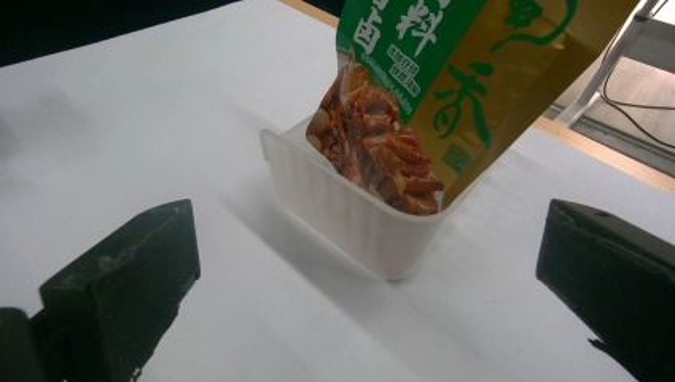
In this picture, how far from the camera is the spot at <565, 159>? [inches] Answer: About 13.7 in.
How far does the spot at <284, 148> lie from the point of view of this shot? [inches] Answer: About 8.4 in.
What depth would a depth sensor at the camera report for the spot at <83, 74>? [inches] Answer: About 16.1 in.
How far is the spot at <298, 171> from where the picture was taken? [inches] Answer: About 8.8 in.
